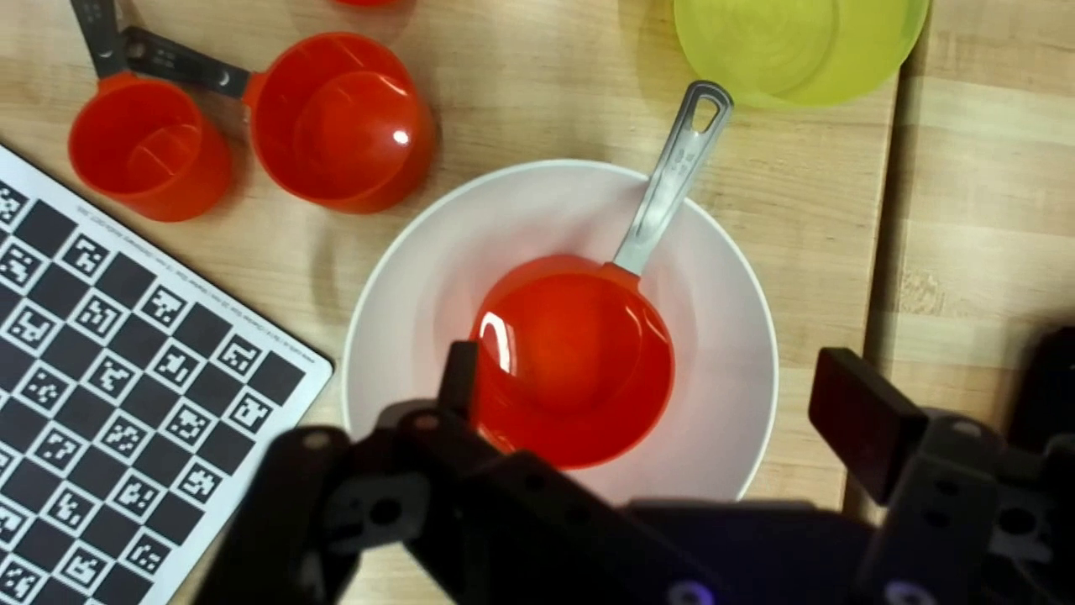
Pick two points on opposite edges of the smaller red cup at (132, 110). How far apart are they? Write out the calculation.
True size ≈ 5.0 cm
Endpoints: (71, 161), (167, 82)
Size in the image = √((167 - 71)² + (161 - 82)²) = 124 px
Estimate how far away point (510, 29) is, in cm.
30.7
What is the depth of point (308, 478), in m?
0.098
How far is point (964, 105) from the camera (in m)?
0.345
